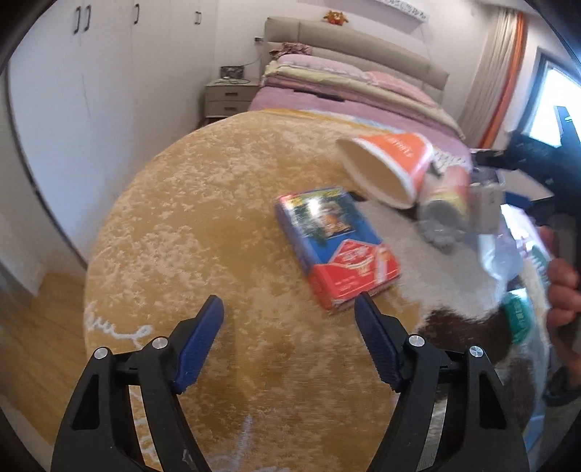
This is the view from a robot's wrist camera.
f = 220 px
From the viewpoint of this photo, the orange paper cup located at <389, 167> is nineteen centimetres away.
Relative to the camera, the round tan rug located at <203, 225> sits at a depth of sixteen centimetres.
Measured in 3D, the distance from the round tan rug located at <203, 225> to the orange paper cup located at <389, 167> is seventeen centimetres.
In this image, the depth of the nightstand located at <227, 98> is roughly one hundred sixty-five centimetres.
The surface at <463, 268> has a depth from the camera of eighteen centimetres.
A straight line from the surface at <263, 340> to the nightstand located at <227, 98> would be two hundred ten centimetres long.
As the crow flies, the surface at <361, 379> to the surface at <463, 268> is sixteen centimetres.
